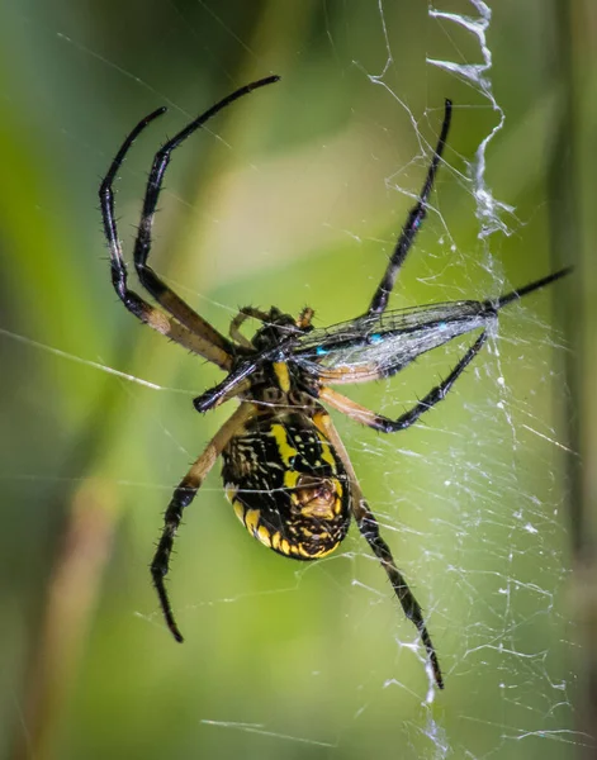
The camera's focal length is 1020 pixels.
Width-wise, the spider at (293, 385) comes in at 37 millimetres.
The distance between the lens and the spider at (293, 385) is 104 millimetres.
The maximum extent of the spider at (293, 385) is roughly 59 millimetres.
